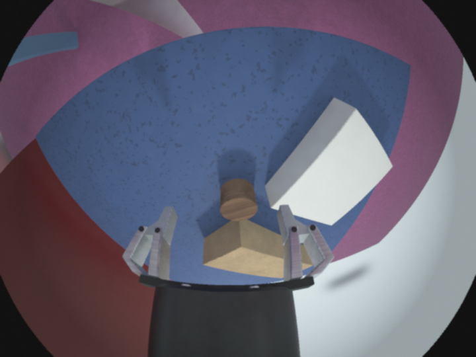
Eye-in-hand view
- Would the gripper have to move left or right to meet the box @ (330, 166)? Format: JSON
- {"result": "right"}
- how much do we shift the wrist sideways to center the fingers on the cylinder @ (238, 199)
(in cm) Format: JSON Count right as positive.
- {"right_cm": 1.1}
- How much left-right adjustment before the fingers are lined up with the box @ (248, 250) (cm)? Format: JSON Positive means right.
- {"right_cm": 2.4}
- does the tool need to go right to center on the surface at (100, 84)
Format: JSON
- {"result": false}
